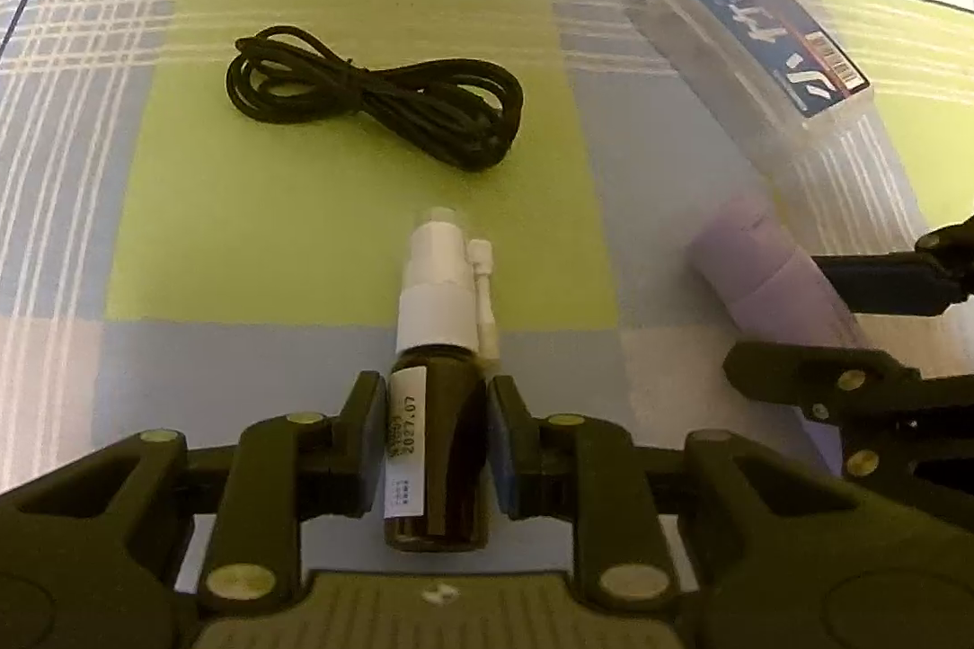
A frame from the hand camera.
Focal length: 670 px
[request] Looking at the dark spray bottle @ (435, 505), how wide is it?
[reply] 0.8 inches
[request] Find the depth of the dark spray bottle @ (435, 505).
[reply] 5.0 inches
